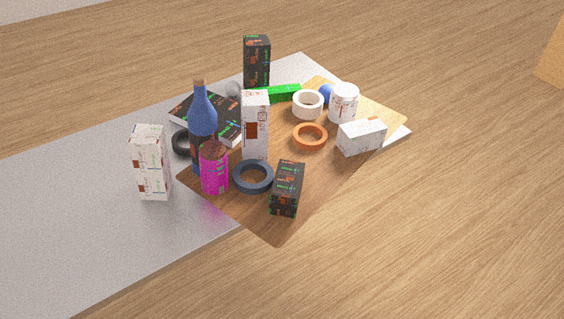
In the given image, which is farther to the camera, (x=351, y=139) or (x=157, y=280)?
(x=157, y=280)

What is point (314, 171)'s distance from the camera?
130.8 centimetres

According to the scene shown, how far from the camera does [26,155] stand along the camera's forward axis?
129.1cm

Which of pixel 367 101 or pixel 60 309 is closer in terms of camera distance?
pixel 60 309

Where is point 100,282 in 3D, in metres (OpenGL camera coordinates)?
(-0.399, -0.270, -1.027)

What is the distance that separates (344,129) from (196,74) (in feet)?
1.514

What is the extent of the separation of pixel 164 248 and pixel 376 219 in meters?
1.408

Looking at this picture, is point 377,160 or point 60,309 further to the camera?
point 377,160

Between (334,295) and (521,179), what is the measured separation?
4.321 ft

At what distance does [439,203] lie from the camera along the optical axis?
2.393m

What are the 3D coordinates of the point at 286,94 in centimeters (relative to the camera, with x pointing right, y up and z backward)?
(1.6, 21.1, -151.4)

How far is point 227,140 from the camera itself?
134.4 cm

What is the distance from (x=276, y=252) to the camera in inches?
83.66

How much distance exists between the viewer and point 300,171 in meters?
1.196

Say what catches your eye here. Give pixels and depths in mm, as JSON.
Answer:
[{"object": "jar", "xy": [343, 103], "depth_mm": 1396}, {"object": "box", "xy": [151, 161], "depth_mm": 1104}]

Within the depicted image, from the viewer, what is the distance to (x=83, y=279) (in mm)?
1029

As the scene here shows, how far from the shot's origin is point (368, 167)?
255.7 cm

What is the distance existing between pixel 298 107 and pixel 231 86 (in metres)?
0.233
